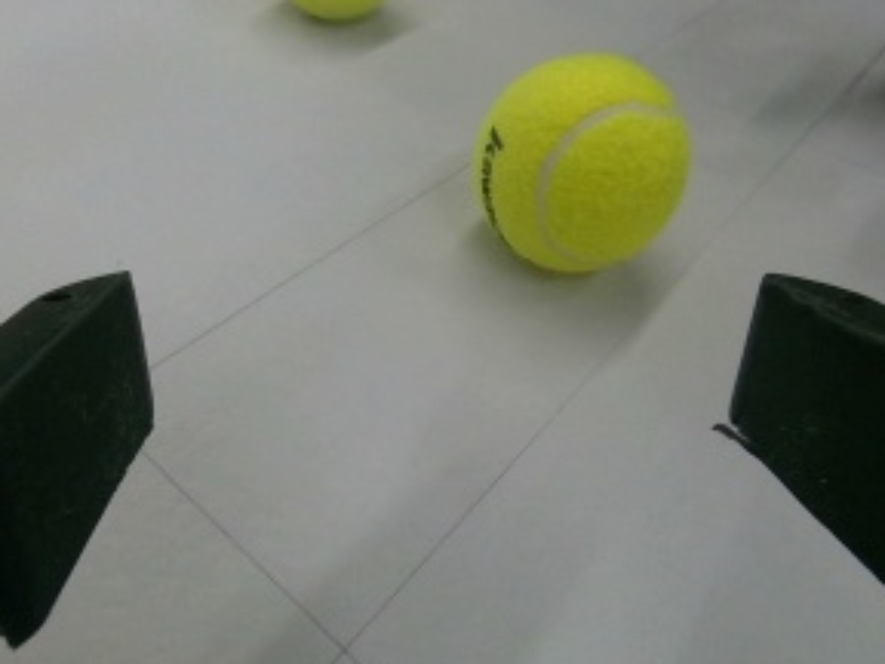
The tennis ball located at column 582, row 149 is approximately 6.3 cm in width.
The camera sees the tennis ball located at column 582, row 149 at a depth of 18.4 cm.
